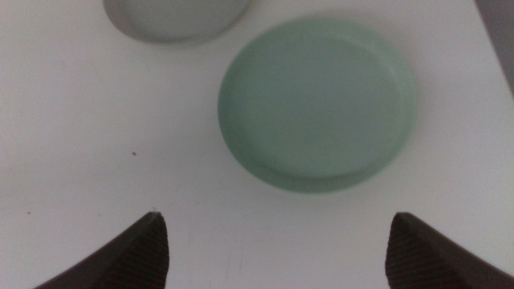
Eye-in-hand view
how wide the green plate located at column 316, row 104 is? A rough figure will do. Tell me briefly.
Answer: For the green plate located at column 316, row 104, the width is 185 millimetres.
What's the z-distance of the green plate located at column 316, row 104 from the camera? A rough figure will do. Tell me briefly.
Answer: The green plate located at column 316, row 104 sits 357 millimetres from the camera.
